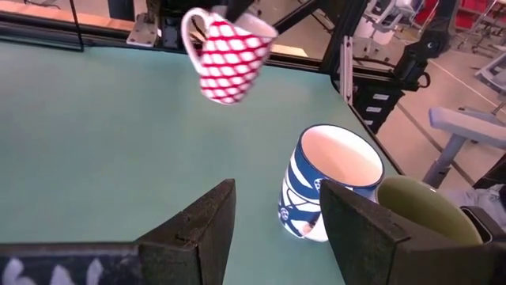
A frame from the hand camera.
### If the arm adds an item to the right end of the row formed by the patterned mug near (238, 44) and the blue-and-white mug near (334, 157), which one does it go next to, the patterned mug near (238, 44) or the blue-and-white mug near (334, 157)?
the blue-and-white mug

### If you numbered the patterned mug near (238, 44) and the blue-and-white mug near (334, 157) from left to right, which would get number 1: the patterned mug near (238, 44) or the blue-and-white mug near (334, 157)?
the patterned mug

